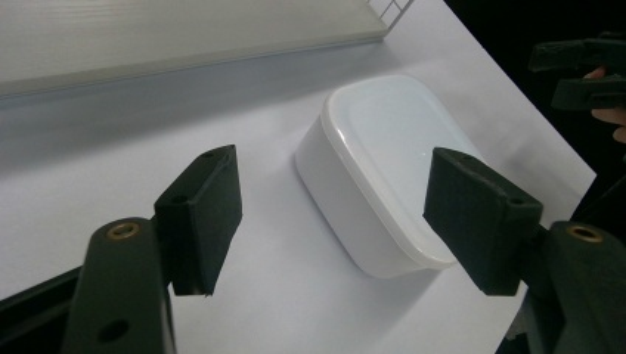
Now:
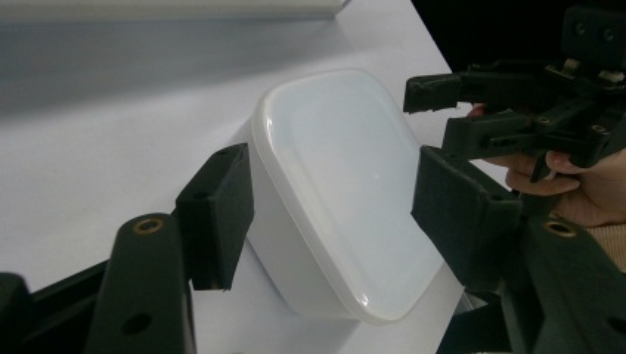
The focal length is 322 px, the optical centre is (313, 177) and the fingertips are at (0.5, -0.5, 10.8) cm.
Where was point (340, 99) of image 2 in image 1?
[389, 97]
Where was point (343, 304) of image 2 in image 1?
[410, 257]
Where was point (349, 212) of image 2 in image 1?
[404, 182]
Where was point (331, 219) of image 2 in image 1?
[388, 185]
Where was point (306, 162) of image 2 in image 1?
[365, 143]
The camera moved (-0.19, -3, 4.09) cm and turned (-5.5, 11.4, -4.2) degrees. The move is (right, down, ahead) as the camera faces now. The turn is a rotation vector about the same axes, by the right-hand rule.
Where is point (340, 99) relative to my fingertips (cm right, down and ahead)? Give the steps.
In image 1: (389, 97)
Lens distortion: small
Without the rotation = (389, 97) rotated by (5.5, -11.4, 4.2) degrees = (331, 70)
Shift in y = 70 - 99 = -29 px
Pixels from centre = 70 - 177 = -107 px
Depth = (focal length × move down - pixels from centre × move ahead) / shift = (322 × (-3) - (-107) × 4.09) / (-29) = (-966 - (-437.63)) / (-29) = -528.37 / (-29) = 18.2 cm
Right of the camera = (x - centre x) × depth / focal length = (340 - 313) × 18.2 / 322 = 1.5 cm
Down from the camera = (y - centre y) × depth / focal length = (99 - 177) × 18.2 / 322 = -4.4 cm
Offset = (right, down, depth) - fingertips = (1.5, -4.4, 18.2) - (0.5, -0.5, 10.8) = (1.0, -3.9, 7.4) cm
Between the fingers? no
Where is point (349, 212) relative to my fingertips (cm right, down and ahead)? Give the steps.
In image 1: (404, 182)
Lens distortion: small
Without the rotation = (404, 182) rotated by (5.5, -11.4, 4.2) degrees = (338, 155)
Shift in y = 155 - 212 = -57 px
Pixels from centre = 155 - 177 = -22 px
Depth = (focal length × move down - pixels from centre × move ahead) / shift = (322 × (-3) - (-22) × 4.09) / (-57) = (-966 - (-89.98)) / (-57) = -876.02 / (-57) = 15.4 cm
Right of the camera = (x - centre x) × depth / focal length = (349 - 313) × 15.4 / 322 = 1.7 cm
Down from the camera = (y - centre y) × depth / focal length = (212 - 177) × 15.4 / 322 = 1.7 cm
Offset = (right, down, depth) - fingertips = (1.7, 1.7, 15.4) - (0.5, -0.5, 10.8) = (1.2, 2.2, 4.6) cm
Between the fingers? no
